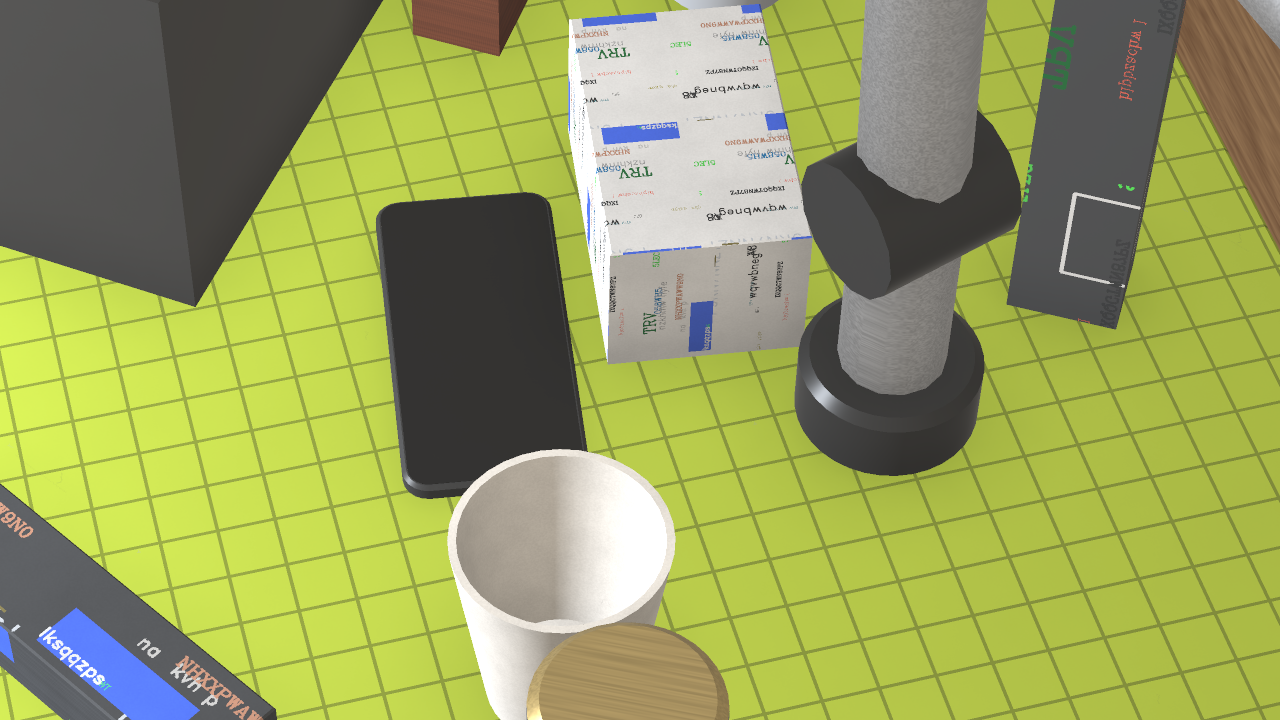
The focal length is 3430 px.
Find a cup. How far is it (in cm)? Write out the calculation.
Location: (554, 560)
Opposite edges: (462, 603), (674, 545)
Size in the image = √((674 − 462)² + (603 − 545)²) = 220 px
Physical size ≈ 7.6 cm
Depth = focal length × physical size / size in the image = 3430 × 7.6 / 220 = 118.5 cm
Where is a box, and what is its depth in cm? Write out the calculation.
Location: (687, 184)
Opposite edges: (661, 12), (718, 353)
Size in the image = √((718 − 661)² + (353 − 12)²) = 346 px
Physical size ≈ 14.3 cm
Depth = focal length × physical size / size in the image = 3430 × 14.3 / 346 = 141.8 cm
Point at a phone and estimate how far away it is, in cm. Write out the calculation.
Location: (475, 337)
Opposite edges: (389, 353), (569, 334)
Size in the image = √((569 − 389)² + (353 − 334)²) = 181 px
Physical size ≈ 7.1 cm
Depth = focal length × physical size / size in the image = 3430 × 7.1 / 181 = 134.5 cm
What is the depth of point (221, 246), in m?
1.38
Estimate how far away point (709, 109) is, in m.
1.35
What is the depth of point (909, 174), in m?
1.21
